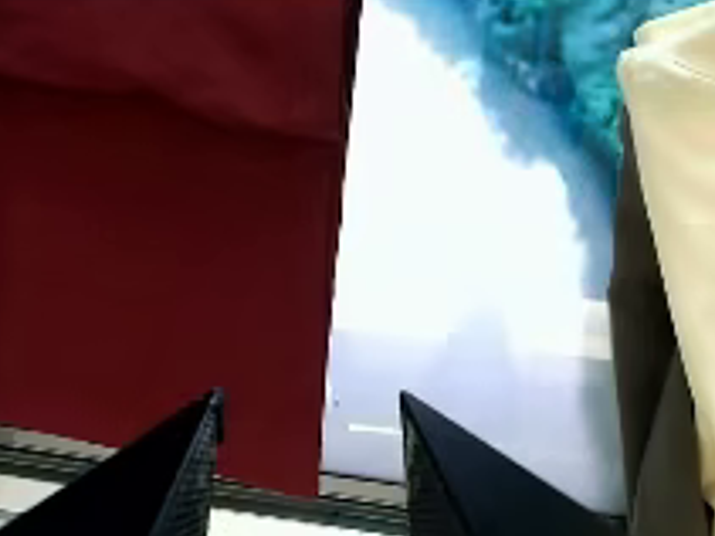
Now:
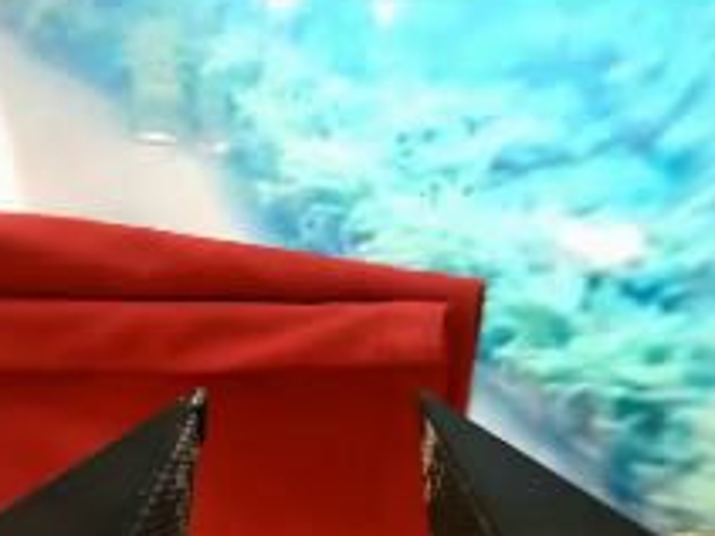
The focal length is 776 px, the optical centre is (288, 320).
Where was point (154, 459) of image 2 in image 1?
on the gripper
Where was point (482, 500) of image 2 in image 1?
on the gripper
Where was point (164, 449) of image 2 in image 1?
on the gripper
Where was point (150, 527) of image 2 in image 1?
on the gripper
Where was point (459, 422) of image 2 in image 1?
on the gripper
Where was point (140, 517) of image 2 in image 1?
on the gripper
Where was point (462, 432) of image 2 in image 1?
on the gripper
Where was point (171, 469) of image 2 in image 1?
on the gripper
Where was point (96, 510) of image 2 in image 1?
on the gripper
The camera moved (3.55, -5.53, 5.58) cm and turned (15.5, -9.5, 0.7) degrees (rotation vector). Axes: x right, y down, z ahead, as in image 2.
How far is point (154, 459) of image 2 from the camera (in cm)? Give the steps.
Match in image 1: it moves with the camera, so can't triangulate
Estimated depth ~ 13.0 cm
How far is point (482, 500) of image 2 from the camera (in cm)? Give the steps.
Match in image 1: it moves with the camera, so can't triangulate
Estimated depth ~ 12.1 cm
